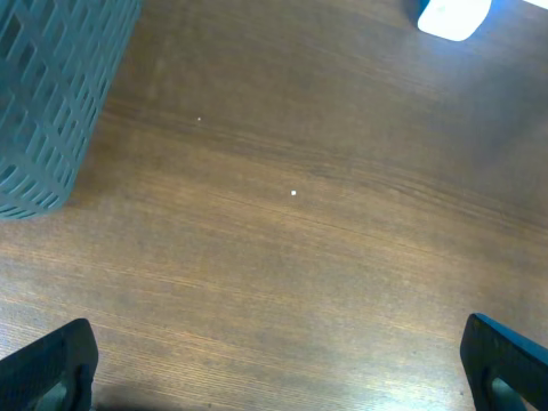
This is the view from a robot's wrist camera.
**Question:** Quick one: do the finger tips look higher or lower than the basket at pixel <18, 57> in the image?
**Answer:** Lower.

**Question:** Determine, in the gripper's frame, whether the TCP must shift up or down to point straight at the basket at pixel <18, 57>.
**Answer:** Up.

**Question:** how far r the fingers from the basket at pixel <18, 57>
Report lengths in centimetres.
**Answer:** About 25.9 centimetres.

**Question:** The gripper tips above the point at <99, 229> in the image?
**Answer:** No.

